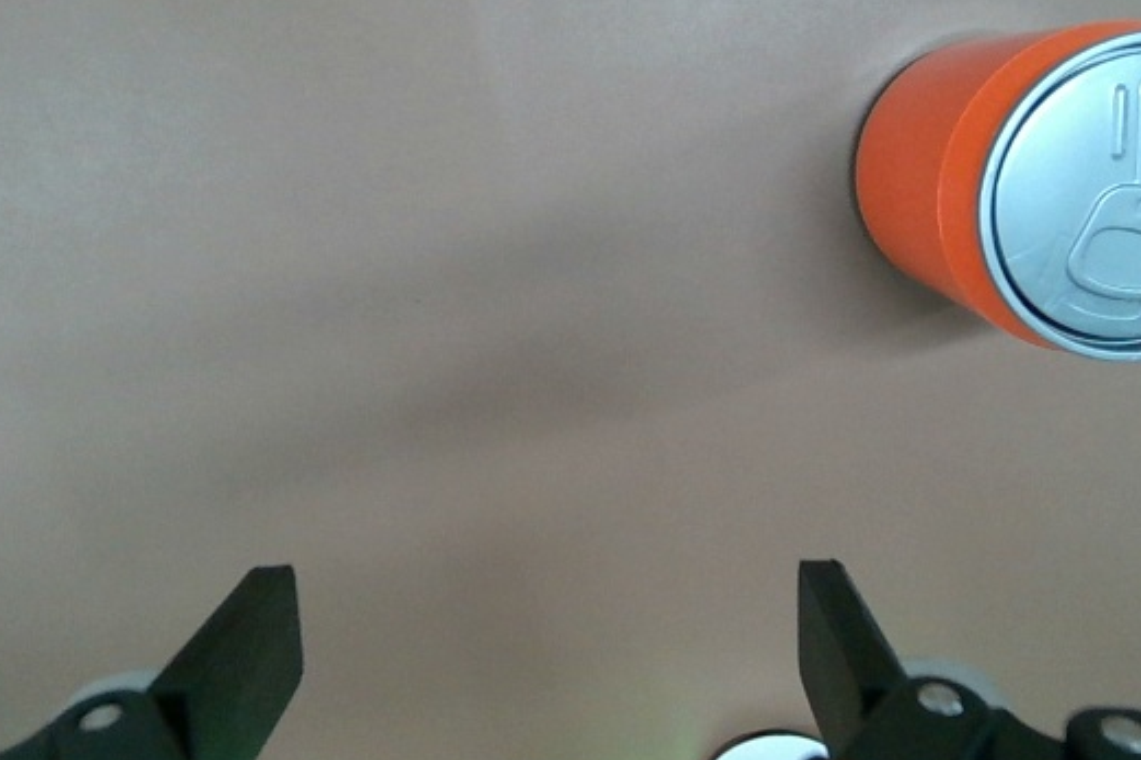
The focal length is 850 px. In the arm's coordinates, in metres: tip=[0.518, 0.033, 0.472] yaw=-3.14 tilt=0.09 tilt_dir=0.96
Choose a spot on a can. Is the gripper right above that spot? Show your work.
Can: at (1085, 185)
Spot straight below the gripper: (616, 226)
Offset right in the image: about 0.236 m
Offset up in the image: about 0.049 m
Image right, in the arm's axes = (cos(yaw), sin(yaw)) = (cos(-3.14), sin(-3.14)) = (-1.000, -0.002)
Image up, in the arm's axes = (-sin(yaw), cos(yaw)) = (0.002, -1.000)
Move = offset right * image right + offset up * image up = 0.236 * (-1.000, -0.002) + 0.049 * (0.002, -1.000) = (-0.236, -0.049) m
Goal = tip + move = (0.518, 0.033) + (-0.236, -0.049) = (0.282, -0.016) m
Distance to move = sqrt((-0.236)^2 + (-0.049)^2) = 0.241 m
Lined up (within 0.02 m)? 0.241 >= 0.02, so no
